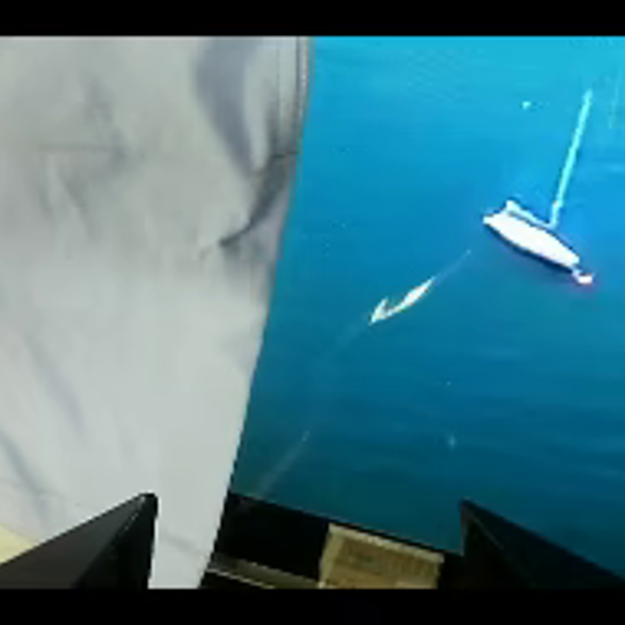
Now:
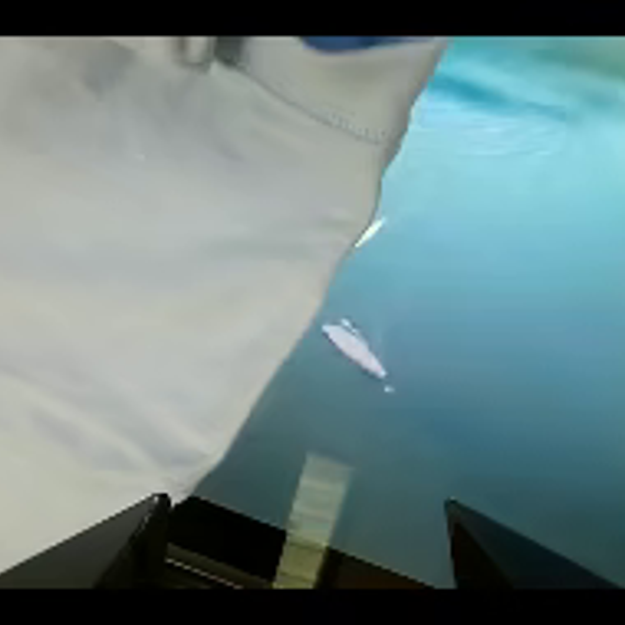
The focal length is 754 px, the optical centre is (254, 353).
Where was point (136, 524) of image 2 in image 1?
on the gripper
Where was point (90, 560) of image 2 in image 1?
on the gripper
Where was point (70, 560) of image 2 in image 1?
on the gripper
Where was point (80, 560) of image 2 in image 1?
on the gripper
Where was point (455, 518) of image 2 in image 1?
on the gripper
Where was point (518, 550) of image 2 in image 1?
on the gripper
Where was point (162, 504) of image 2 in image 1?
on the gripper
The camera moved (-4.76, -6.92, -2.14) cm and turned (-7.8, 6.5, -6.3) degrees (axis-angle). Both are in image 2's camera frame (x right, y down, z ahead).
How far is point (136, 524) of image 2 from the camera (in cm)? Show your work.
Same point in image 1: it moves with the camera, so can't triangulate
Depth ≈ 16.9 cm
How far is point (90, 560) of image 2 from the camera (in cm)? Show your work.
Same point in image 1: it moves with the camera, so can't triangulate
Depth ≈ 14.7 cm
